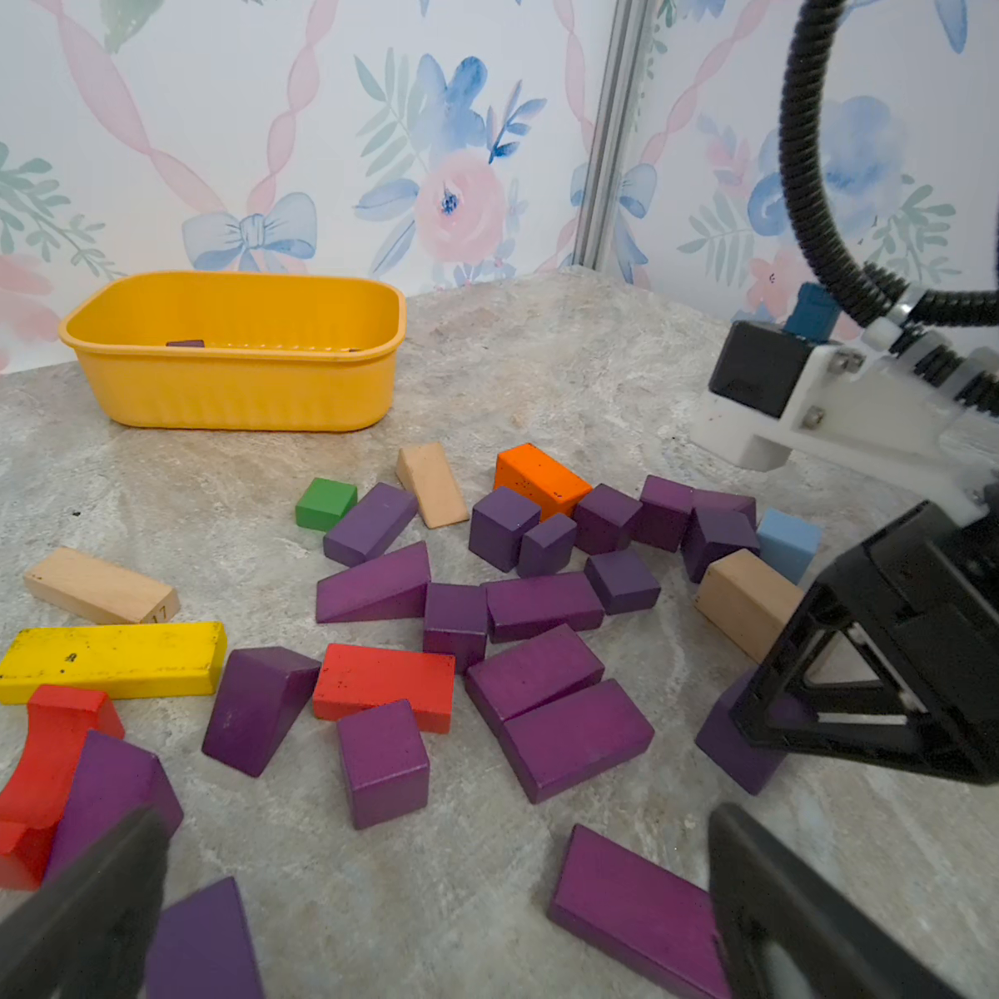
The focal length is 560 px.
Would a coin placed midway between the light blue cube at 792,539 and the green cube at 325,504 be on the right of the green cube at 325,504 in the photo?
Yes

In a Cartesian frame with y pointing up over the image, would subtracting the y of the green cube at 325,504 from the y of the yellow bar give a negative or positive number?
Negative

Cutting the photo along a vertical line between the green cube at 325,504 and the yellow bar, which half, right or left, would the yellow bar end up in?
Left

If someone blew on the yellow bar from the side facing away from the middle of the photo, which way would it drift in the image, right or left?
Right

Suppose the picture is drawn on a screen starting at its top row. Which shows up first, the green cube at 325,504 or the yellow bar?
The green cube

